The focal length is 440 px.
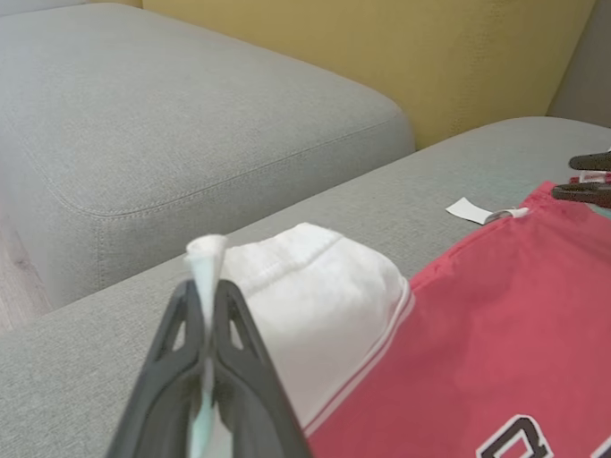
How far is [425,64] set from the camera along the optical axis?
2.438 ft

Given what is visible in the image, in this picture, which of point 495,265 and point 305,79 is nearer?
point 495,265

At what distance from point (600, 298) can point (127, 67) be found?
695mm

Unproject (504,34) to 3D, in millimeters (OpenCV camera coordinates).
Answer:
(272, -272, 700)

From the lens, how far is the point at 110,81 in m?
0.650

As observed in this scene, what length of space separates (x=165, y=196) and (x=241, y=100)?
0.226 meters

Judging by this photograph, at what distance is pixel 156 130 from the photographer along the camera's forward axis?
1.777ft

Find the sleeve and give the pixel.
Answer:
(321, 293)

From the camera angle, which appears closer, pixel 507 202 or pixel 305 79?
pixel 507 202

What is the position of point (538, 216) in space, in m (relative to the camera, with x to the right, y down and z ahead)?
(0.176, -0.008, 0.385)

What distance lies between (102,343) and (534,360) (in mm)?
254

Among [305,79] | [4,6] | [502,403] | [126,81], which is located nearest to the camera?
[502,403]

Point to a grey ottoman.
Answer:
(133, 97)

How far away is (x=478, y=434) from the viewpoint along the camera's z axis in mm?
227

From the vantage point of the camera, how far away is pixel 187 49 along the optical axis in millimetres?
821

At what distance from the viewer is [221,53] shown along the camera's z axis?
0.818 meters

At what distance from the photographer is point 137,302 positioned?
0.976ft

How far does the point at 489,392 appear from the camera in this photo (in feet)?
0.813

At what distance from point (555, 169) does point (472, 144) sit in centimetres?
9.7
